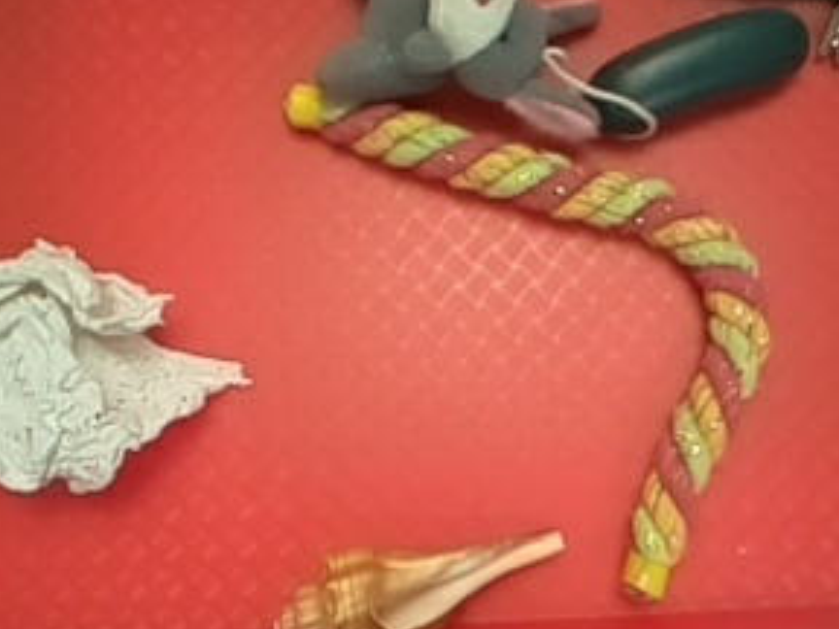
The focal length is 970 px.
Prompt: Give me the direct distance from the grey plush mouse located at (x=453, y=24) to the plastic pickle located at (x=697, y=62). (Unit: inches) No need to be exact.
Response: 3 inches

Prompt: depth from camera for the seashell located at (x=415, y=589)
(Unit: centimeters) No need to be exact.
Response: 28 centimeters

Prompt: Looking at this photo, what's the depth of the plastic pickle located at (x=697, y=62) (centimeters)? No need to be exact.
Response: 29 centimeters

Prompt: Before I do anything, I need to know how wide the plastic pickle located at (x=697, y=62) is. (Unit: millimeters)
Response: 26 millimeters

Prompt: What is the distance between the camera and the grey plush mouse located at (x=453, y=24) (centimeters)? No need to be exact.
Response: 28 centimeters

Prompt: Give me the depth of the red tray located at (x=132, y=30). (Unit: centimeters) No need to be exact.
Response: 31 centimeters

